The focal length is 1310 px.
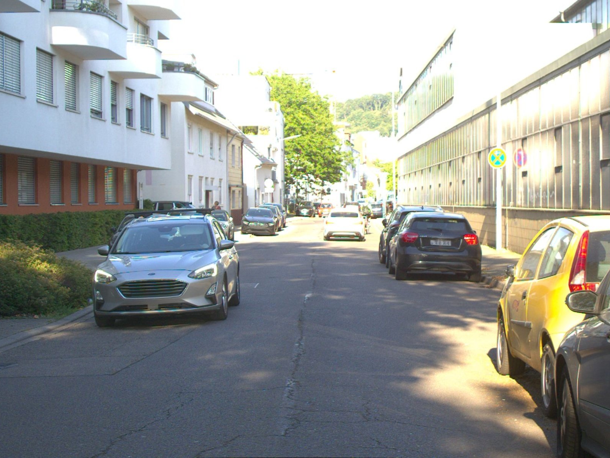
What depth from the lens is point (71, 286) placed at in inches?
805

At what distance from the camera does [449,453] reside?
837 cm

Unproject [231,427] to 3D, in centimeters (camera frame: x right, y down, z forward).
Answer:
(-52, 140, 927)

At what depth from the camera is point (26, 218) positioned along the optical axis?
3737 centimetres

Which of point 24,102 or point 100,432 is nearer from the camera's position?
point 100,432

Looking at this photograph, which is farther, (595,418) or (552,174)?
(552,174)

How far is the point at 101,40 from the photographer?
129ft

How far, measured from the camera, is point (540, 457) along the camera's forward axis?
8.36 metres

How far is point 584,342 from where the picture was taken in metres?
7.89

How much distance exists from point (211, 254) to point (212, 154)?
53.3m

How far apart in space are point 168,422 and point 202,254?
894 cm

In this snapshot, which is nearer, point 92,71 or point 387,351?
point 387,351

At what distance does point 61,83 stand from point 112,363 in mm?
26947

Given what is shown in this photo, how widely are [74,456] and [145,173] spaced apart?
169 ft

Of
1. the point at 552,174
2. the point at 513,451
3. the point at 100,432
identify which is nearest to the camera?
the point at 513,451

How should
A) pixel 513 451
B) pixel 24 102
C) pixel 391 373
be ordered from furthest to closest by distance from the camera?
pixel 24 102 → pixel 391 373 → pixel 513 451

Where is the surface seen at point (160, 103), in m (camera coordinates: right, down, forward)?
(-6.24, -5.37, 56.25)

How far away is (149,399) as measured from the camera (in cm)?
1075

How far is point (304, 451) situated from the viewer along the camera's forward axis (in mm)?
8292

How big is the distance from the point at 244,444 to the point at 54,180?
3617 centimetres

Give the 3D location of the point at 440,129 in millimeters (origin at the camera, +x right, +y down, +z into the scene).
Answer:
(6780, -4964, 65627)

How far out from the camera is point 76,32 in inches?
1530

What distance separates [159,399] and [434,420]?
7.89ft
